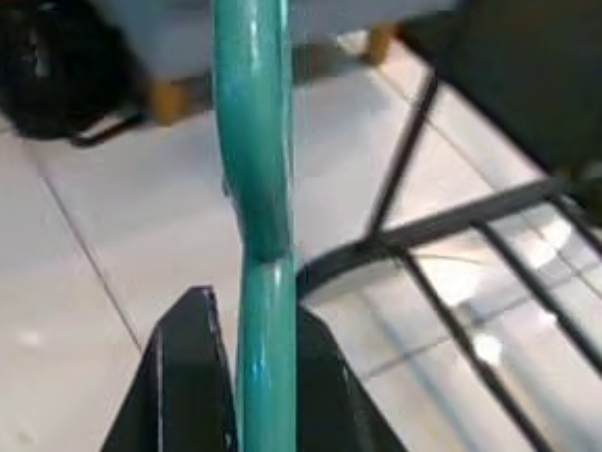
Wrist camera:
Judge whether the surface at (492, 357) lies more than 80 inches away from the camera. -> no
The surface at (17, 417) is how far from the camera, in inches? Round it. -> 35 inches
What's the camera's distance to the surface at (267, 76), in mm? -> 63 millimetres
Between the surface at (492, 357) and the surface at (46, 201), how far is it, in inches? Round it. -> 23 inches
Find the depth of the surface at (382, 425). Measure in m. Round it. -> 0.08 metres
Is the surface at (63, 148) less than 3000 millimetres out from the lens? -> yes
